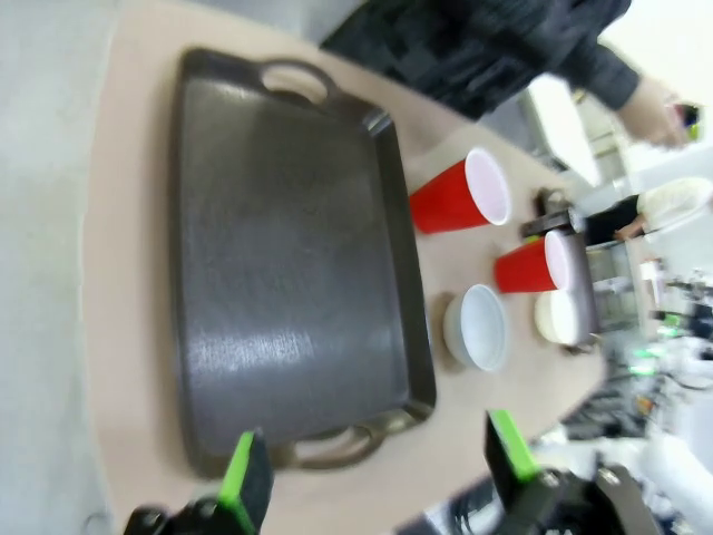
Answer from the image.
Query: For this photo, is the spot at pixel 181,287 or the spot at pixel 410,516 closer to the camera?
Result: The spot at pixel 181,287.
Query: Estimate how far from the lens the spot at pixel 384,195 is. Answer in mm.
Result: About 487 millimetres.
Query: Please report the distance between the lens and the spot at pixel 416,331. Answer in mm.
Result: About 457 millimetres.
